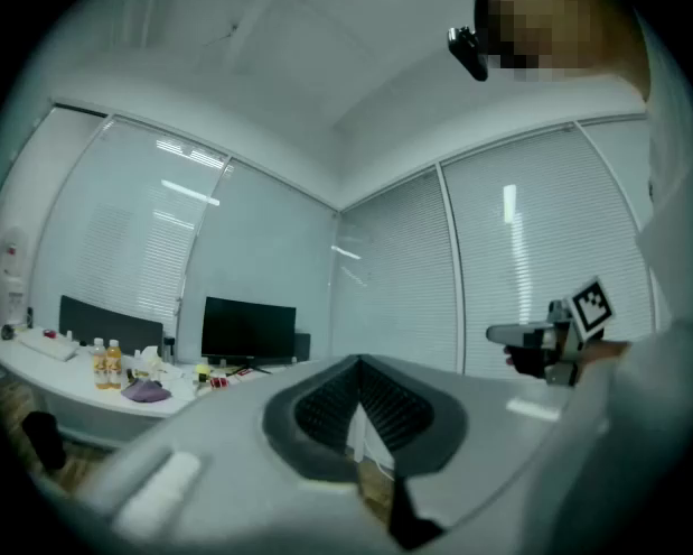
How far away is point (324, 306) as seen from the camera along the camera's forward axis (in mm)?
1580

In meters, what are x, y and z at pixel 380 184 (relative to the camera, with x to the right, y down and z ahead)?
(0.311, -0.867, 1.432)

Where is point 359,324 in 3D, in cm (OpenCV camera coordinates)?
(10.8, 38.1, 133.3)

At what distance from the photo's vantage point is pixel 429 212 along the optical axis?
1076mm

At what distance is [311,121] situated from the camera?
5.290 ft

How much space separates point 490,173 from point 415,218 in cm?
61.6

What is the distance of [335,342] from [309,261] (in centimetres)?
77.6

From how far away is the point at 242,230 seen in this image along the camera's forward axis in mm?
1118

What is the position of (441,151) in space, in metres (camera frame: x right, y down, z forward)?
(0.745, -0.987, 1.030)

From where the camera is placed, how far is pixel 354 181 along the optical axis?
1.710m

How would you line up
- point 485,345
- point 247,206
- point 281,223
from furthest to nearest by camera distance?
point 281,223 → point 247,206 → point 485,345

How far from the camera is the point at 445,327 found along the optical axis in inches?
34.89

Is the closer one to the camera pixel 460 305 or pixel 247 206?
pixel 460 305

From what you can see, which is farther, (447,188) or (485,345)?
(447,188)

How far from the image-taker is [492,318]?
0.721m

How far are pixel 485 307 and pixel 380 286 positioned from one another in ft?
2.363

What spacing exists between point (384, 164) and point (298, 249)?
117.1 centimetres

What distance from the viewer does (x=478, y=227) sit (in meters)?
0.836

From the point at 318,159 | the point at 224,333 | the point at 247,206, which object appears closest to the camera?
the point at 224,333

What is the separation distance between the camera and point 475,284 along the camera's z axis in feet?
2.677

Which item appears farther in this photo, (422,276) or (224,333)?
(422,276)

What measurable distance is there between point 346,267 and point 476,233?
3.535 feet

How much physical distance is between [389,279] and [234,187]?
138.6 cm
